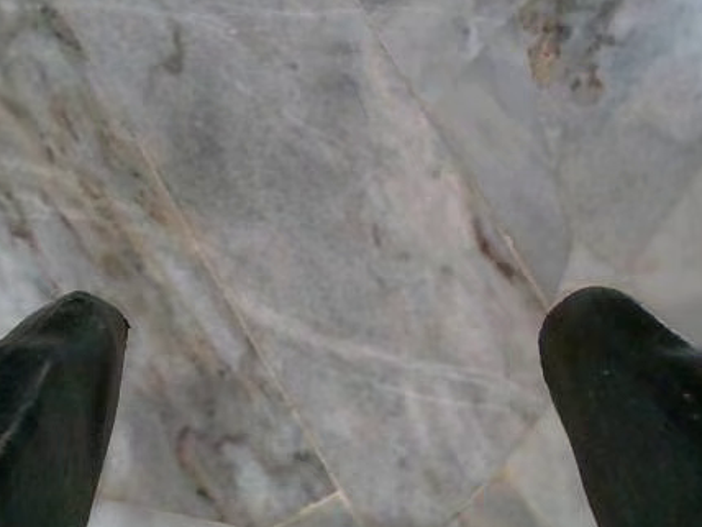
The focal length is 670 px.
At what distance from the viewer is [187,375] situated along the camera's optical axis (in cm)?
64.5

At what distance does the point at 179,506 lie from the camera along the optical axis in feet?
2.019

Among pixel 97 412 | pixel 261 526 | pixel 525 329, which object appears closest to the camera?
pixel 97 412

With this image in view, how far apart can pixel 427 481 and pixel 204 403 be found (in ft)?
0.813

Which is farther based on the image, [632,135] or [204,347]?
[632,135]

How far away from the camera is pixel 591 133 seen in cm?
84.0

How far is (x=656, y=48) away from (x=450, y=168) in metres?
0.350

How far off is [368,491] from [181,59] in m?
0.498

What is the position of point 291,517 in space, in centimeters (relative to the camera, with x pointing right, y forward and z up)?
(-5.9, 64.2, -25.4)

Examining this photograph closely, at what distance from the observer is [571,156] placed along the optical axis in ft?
2.706

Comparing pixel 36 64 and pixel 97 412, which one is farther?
pixel 36 64

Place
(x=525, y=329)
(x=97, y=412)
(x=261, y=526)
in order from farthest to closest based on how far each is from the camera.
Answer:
(x=525, y=329), (x=261, y=526), (x=97, y=412)

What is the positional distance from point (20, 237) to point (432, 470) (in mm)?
483

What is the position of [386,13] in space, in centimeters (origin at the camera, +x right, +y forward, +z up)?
(4.0, 79.0, 29.0)

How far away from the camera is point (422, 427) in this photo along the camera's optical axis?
0.701 meters

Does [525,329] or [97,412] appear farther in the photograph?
[525,329]

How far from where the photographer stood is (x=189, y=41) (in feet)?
2.357

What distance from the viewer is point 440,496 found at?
690mm

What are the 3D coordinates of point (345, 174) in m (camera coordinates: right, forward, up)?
(-0.007, 0.735, 0.096)

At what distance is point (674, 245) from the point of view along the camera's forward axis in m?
0.851

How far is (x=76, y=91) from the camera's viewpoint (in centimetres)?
67.5

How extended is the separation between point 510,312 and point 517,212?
11.9 cm

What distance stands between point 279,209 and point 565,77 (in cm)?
40.3
